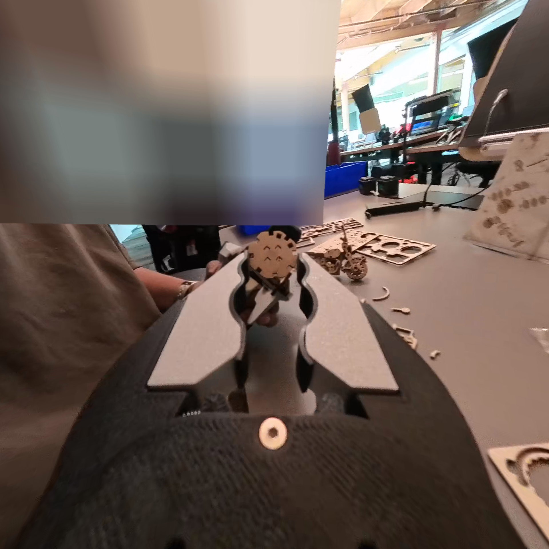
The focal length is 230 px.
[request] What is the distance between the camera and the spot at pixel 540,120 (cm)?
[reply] About 34cm.
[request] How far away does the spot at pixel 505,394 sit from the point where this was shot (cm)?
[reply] About 19cm.
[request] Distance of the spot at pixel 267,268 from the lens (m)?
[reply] About 0.15m.
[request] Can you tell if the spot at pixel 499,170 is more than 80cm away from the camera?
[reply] No.
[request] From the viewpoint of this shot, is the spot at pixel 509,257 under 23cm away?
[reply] No.
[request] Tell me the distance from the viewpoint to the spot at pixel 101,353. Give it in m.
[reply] About 0.23m.
